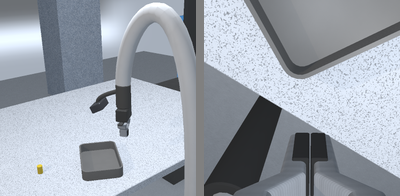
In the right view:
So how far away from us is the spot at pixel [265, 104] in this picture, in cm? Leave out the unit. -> 56.2
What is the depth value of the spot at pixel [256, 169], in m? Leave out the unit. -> 0.370
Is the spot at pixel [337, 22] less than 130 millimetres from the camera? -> no
